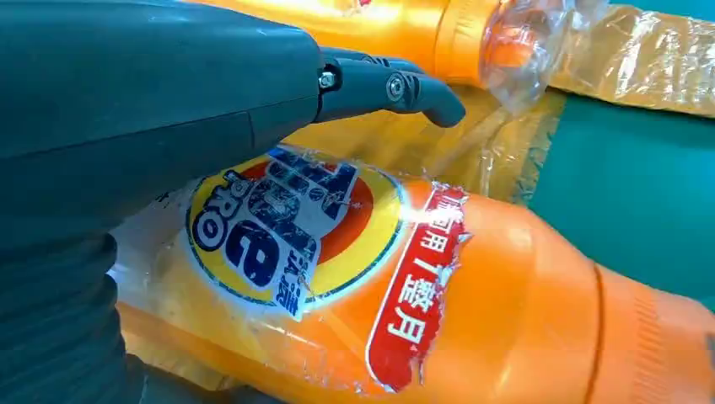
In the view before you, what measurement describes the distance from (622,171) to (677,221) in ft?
0.121

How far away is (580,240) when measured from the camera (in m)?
0.178

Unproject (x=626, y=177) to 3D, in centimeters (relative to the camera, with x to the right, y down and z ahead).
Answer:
(14.6, -1.5, 19.8)

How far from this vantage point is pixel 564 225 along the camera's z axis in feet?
0.603

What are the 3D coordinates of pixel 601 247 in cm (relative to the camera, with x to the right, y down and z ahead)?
(11.6, 2.2, 17.4)

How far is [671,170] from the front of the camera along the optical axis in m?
0.198

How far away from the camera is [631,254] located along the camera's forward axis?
0.171 m

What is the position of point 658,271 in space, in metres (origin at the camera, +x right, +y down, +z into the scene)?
(0.136, 0.031, 0.165)

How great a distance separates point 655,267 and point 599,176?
0.057 m

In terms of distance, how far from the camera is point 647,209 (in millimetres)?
185

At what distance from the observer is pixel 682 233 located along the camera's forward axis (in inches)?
6.89

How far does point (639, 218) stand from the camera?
0.598 ft

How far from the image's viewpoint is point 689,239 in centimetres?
17.3

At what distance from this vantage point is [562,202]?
7.56 inches

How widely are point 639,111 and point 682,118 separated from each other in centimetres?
2.4
